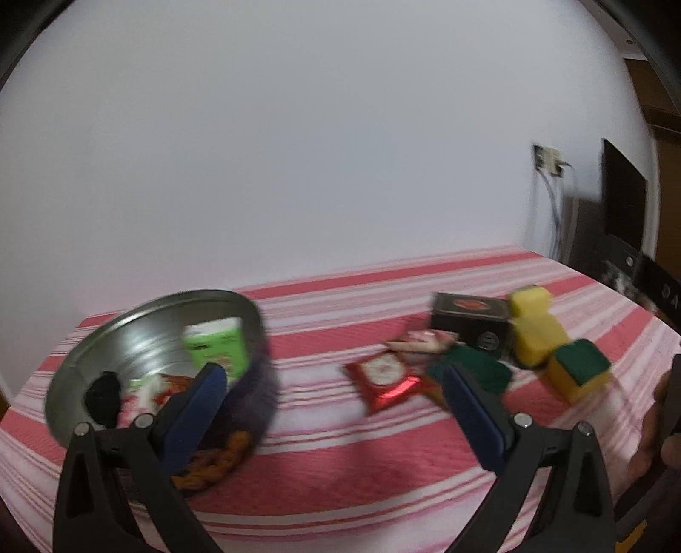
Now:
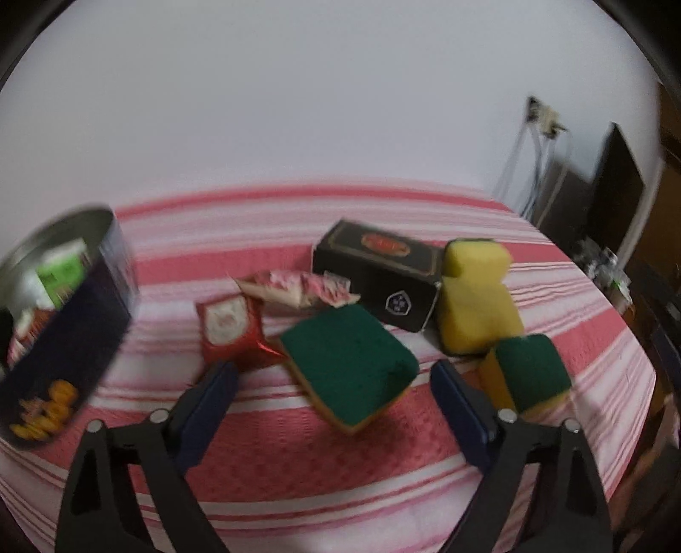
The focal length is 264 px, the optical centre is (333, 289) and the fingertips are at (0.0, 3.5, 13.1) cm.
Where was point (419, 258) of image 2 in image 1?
[495, 309]
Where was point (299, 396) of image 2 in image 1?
[442, 412]
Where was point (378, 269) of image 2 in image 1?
[471, 320]
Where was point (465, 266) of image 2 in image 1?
[524, 308]
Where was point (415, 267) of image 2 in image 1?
[494, 314]
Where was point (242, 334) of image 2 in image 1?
[403, 374]
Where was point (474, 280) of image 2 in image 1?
[531, 315]
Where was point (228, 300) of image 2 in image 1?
[379, 356]
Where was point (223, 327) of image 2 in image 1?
[384, 373]
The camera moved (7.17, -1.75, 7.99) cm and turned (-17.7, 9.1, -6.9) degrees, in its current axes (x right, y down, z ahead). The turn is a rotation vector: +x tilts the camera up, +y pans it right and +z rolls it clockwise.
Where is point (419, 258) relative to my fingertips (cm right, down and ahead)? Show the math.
Match in image 1: (495, 309)
Lens distortion: too large to triangulate
Depth ≈ 18.5 cm
Right of the camera ≈ 6.4 cm
Down from the camera ≈ -2.3 cm
Offset = (right, down, depth) − fingertips = (6.4, -2.3, 18.5) − (0.0, 3.5, 13.1) = (6.4, -5.8, 5.4) cm
Between the fingers? no
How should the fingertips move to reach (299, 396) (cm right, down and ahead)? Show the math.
Match in image 1: (442, 412)
Lens distortion: too large to triangulate
Depth ≈ 15.0 cm
Right of the camera ≈ -2.0 cm
Down from the camera ≈ 6.5 cm
Offset = (right, down, depth) − fingertips = (-2.0, 6.5, 15.0) − (0.0, 3.5, 13.1) = (-2.0, 3.0, 1.9) cm
Between the fingers? no
